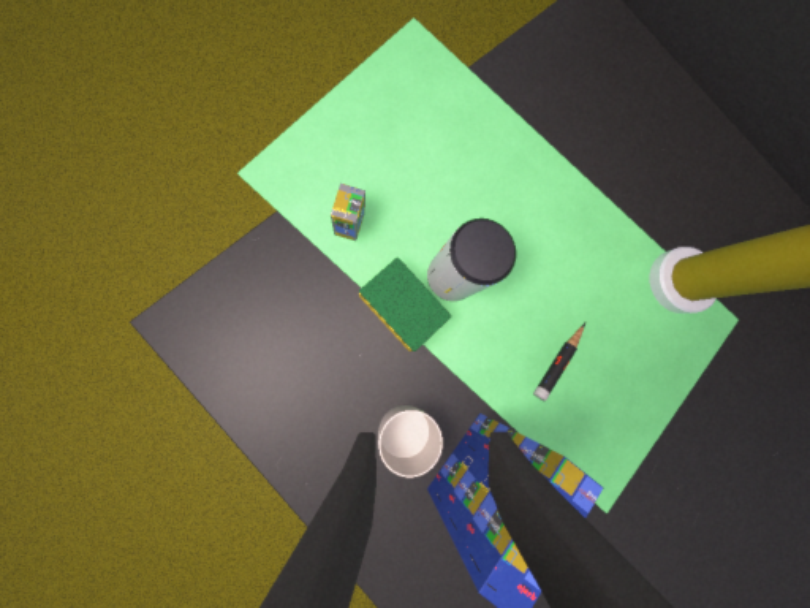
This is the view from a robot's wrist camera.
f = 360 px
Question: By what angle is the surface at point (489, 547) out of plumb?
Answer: 0 degrees

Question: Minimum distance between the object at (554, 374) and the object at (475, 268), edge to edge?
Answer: 13.3 cm

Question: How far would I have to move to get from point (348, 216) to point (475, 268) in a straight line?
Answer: 14.7 cm

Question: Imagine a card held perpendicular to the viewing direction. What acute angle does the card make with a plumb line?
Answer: 80 degrees

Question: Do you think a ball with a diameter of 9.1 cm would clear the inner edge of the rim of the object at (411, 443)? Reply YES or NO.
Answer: NO

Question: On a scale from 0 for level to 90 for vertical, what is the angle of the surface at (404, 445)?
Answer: 0 degrees

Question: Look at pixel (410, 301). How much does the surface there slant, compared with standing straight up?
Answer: 90 degrees

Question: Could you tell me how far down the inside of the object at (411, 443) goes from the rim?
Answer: 5.3 cm

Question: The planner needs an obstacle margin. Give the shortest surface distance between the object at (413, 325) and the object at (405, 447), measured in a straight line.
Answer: 6.1 cm

